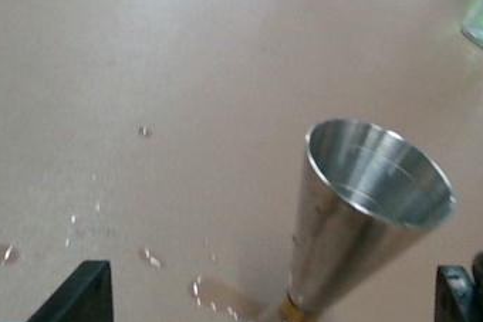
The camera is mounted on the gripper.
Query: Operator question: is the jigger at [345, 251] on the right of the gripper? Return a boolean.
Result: true
